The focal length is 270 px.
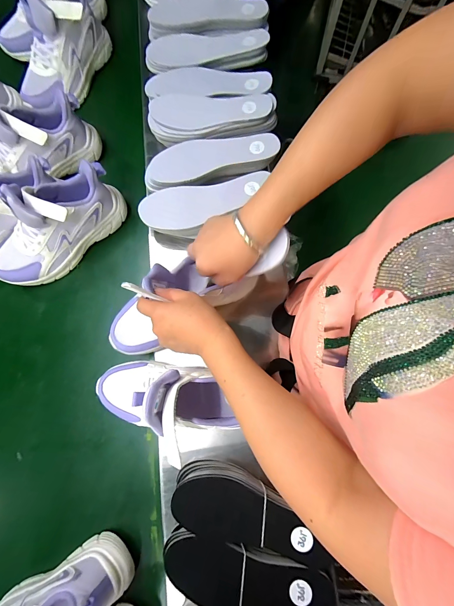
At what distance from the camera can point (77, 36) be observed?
0.566 meters

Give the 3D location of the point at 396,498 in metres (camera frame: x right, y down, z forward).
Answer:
(0.099, 0.114, 0.154)

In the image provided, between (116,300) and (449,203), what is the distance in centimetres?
48.4

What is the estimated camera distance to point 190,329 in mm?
288

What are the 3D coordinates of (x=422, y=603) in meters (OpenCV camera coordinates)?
(0.104, 0.161, 0.138)

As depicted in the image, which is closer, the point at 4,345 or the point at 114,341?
the point at 114,341

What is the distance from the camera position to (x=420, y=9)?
1059 millimetres

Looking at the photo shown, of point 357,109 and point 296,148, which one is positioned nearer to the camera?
point 357,109

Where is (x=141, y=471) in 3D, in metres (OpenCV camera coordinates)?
(-0.143, 0.280, 0.434)

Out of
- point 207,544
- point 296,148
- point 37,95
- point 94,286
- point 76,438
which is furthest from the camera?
point 37,95

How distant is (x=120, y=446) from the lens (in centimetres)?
44.3

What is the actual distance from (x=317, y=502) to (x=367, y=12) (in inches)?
66.44

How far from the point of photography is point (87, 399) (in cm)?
46.1

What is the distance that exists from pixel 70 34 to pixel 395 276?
76.1 cm

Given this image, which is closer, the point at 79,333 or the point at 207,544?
the point at 207,544

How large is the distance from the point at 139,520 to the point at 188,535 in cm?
12.5

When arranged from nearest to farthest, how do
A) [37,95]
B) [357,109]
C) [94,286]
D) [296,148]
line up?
[357,109] < [296,148] < [94,286] < [37,95]

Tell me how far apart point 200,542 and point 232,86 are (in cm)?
74.8

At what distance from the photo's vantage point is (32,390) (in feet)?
1.516

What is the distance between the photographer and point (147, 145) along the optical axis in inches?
22.23

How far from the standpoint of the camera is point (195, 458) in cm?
41.2

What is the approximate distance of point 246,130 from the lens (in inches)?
20.14
